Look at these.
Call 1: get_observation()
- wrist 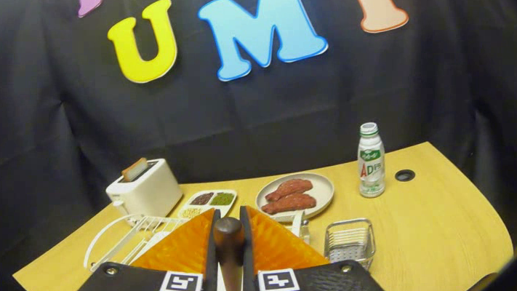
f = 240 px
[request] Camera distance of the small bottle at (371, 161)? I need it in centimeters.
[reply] Somewhere near 46.1 centimetres.
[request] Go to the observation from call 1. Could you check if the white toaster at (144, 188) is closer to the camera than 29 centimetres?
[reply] No.
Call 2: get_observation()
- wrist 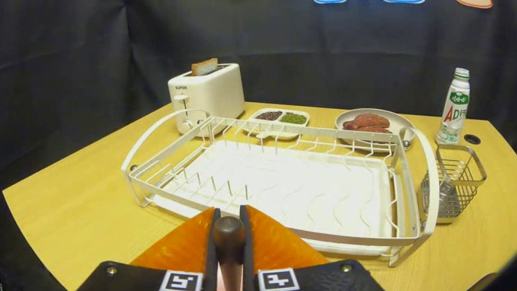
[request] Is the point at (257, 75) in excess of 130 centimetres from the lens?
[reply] No.
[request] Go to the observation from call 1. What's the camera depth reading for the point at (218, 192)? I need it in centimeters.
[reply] Roughly 72.3 centimetres from the viewpoint.
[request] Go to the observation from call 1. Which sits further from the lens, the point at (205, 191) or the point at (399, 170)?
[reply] The point at (205, 191) is further away.
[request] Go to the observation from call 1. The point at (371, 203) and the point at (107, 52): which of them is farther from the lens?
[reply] The point at (107, 52) is the more distant one.
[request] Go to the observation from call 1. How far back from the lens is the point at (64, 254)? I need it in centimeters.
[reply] About 46.6 centimetres from the camera.
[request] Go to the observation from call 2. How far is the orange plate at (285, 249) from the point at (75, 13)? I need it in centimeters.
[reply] Straight line: 106.3 centimetres.
